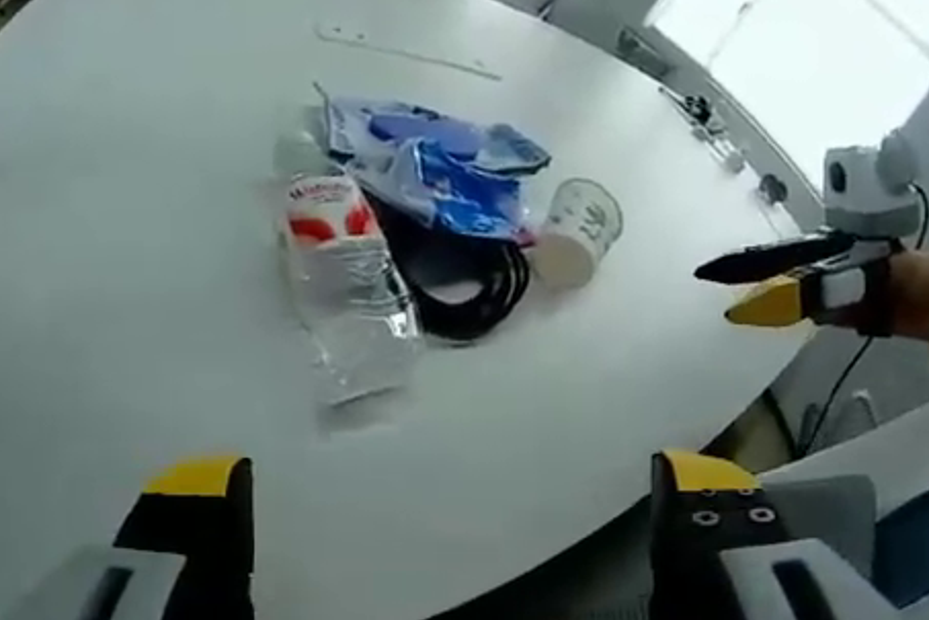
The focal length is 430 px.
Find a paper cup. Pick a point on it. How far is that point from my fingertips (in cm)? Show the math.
Where the fingertips would meet: at (443, 437), depth ~ 12.4 cm
Paper cup: at (583, 224), depth ~ 33.0 cm
Forward = object depth - fingertip depth = 33.0 - 12.4 = 20.6 cm
Right of the fingertips ~ 10.6 cm
Down from the fingertips ~ -8.6 cm
Total distance = sqrt(forward**2 + right**2 + down**2) = sqrt(20.6**2 + 10.6**2 + (-8.6)**2) = 24.7 cm
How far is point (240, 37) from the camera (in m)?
0.400
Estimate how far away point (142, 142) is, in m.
0.254
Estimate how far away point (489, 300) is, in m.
0.297
